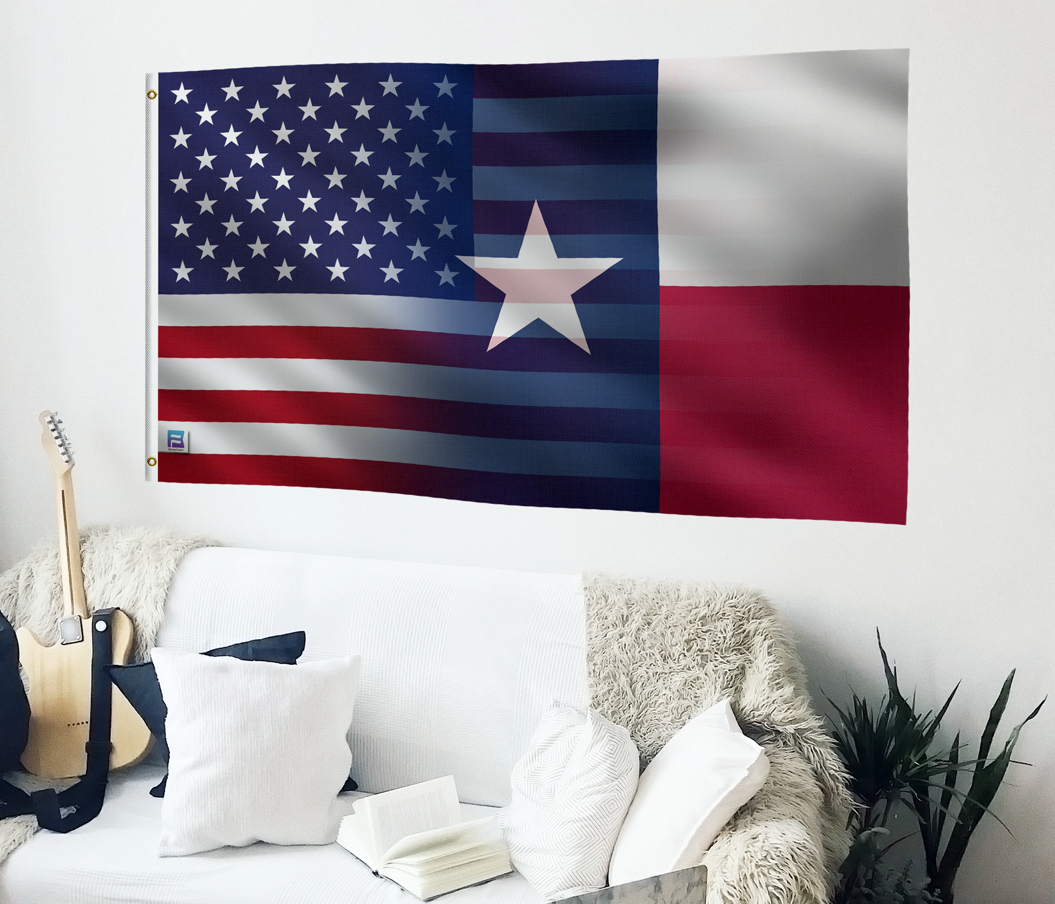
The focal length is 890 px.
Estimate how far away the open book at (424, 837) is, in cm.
168.6
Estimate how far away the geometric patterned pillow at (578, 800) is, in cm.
163.5
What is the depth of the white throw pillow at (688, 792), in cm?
153.1
